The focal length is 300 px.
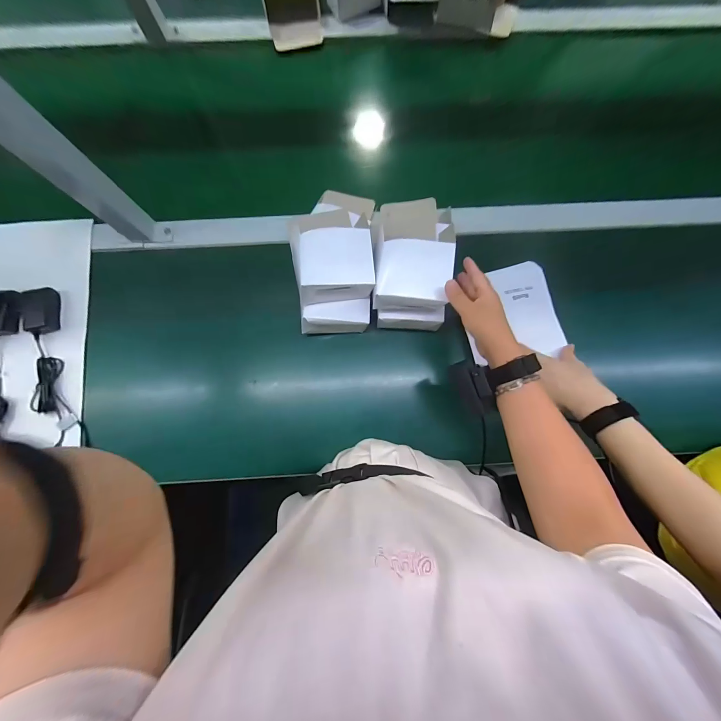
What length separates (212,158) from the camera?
25.58 inches

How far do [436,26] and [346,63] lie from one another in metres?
0.199

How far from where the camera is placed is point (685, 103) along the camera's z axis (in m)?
1.228

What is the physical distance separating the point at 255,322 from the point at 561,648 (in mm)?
735

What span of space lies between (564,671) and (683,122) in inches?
80.50

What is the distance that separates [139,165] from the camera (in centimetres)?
54.8

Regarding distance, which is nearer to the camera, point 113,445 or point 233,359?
point 113,445

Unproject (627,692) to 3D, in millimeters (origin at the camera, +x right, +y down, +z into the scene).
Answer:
(117, 146, 134)

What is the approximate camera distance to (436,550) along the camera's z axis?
0.666 feet

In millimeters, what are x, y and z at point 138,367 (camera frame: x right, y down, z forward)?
(-390, 12, 537)

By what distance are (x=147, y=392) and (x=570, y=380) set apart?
690mm

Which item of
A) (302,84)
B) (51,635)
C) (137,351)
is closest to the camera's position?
(51,635)

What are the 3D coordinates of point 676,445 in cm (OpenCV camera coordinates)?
(67.6, 18.1, 65.1)

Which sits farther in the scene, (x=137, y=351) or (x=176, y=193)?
(x=176, y=193)

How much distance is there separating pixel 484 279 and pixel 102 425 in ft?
2.064

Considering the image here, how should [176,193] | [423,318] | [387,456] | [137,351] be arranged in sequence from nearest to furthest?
[387,456] < [423,318] < [137,351] < [176,193]

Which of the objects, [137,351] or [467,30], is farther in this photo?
[467,30]

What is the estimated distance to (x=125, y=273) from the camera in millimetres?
524

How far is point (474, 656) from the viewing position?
14.9 cm

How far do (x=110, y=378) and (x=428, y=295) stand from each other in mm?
542

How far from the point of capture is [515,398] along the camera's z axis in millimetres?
345

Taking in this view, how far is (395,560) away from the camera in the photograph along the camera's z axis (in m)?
0.198

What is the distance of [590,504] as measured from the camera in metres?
0.299
